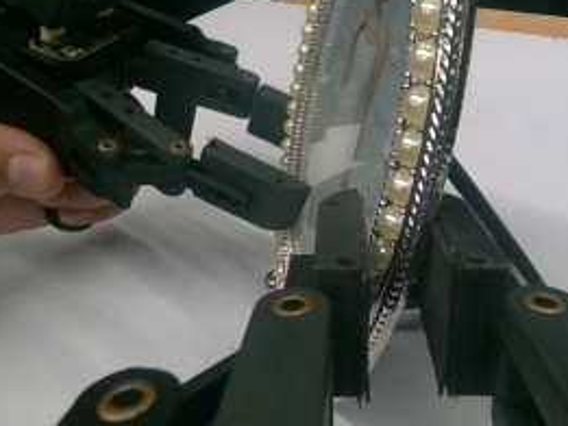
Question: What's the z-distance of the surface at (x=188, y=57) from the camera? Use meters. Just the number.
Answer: 0.215

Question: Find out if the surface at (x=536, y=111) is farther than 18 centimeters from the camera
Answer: yes

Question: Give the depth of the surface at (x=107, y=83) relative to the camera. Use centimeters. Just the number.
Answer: 18.7

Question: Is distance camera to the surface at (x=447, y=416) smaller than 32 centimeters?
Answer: yes

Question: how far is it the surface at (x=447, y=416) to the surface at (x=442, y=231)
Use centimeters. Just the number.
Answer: 11.0

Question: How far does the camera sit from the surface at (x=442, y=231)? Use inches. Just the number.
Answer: 3.3

